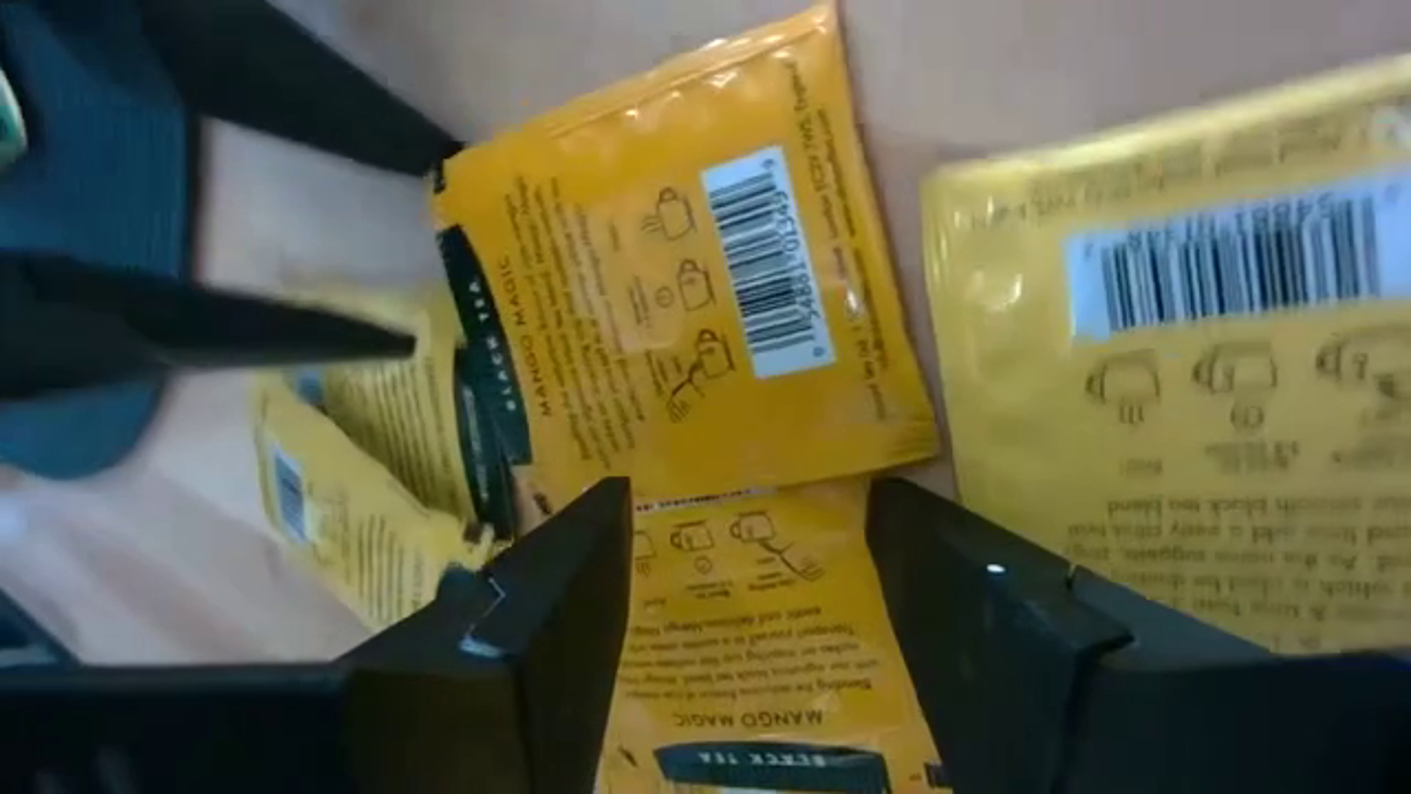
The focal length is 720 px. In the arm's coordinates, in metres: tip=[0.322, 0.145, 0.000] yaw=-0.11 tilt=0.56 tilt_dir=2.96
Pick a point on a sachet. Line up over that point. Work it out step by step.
Sachet: pixel (746, 640)
Going straight down, the gripper lands at: (780, 506)
Offset right in the image ≈ -0.004 m
Offset up in the image ≈ -0.026 m
Image right, in the arm's axes = (cos(yaw), sin(yaw)) = (cos(-0.11), sin(-0.11)) = (0.994, -0.110)
Image up, in the arm's axes = (-sin(yaw), cos(yaw)) = (0.110, 0.994)
Move = offset right · image right + offset up · image up = -0.004 · (0.994, -0.110) + (-0.026) · (0.110, 0.994) = (-0.007, -0.025) m
Target = tip + move = (0.322, 0.145) + (-0.007, -0.025) = (0.315, 0.120) m
Length of the move = √((-0.007)² + (-0.025)²) = 0.026 m
Already lined up (within 0.02 m)? 0.026 ≥ 0.02, so no
